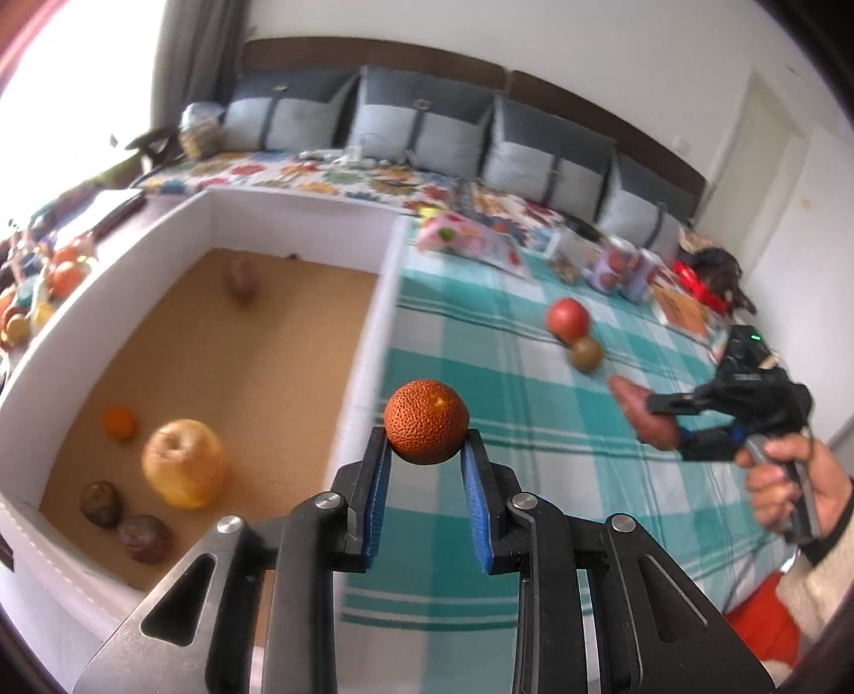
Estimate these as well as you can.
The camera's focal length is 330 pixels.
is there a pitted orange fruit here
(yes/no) Yes
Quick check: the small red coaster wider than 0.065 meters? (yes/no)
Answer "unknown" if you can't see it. unknown
